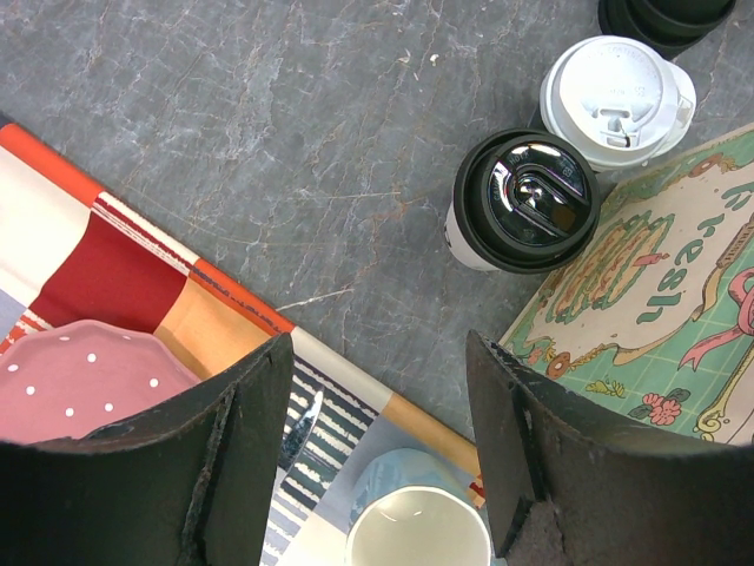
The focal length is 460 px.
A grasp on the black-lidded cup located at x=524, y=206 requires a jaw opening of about 8.4 cm.
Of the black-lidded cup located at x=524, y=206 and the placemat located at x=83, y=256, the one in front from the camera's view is the black-lidded cup.
